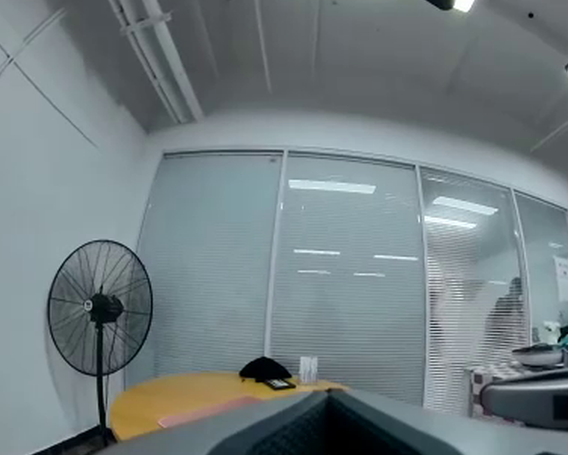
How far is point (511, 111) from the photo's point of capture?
1.900 m

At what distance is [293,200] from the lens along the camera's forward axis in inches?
65.20

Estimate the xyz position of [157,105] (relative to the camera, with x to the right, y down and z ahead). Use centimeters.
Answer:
(-123.1, -122.0, 210.9)

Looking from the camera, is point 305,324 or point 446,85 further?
point 446,85

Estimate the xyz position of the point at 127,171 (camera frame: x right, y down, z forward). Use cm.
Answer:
(-123.8, -48.5, 172.7)

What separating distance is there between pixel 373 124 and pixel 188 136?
1588 mm

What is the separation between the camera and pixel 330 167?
1.752m

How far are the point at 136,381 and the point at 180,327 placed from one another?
53.8 centimetres

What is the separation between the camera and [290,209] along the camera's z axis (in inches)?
64.15

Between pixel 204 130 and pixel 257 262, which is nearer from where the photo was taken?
pixel 257 262

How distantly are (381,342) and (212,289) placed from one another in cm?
115.9

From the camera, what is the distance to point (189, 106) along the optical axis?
187.3 centimetres

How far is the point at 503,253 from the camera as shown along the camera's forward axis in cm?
137.6

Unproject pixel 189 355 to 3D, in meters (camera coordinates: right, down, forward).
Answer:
(-0.641, 0.790, 1.293)

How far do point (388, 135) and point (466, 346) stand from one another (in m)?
1.828

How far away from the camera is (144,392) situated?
664 mm

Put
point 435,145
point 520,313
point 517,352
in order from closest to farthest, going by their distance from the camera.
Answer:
point 517,352, point 520,313, point 435,145

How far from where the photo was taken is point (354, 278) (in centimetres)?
140.0

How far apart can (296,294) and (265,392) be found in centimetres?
67.1

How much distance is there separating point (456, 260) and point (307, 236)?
113.7 cm

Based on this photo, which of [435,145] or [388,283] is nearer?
[388,283]

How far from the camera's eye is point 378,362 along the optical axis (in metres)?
1.171

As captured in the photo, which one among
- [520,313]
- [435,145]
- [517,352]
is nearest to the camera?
[517,352]
